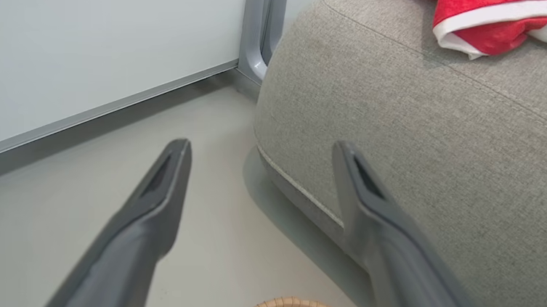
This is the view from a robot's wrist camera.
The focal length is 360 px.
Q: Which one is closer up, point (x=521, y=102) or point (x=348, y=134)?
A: point (x=521, y=102)
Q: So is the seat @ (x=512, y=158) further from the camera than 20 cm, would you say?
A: yep
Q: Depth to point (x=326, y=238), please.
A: about 54.9 cm
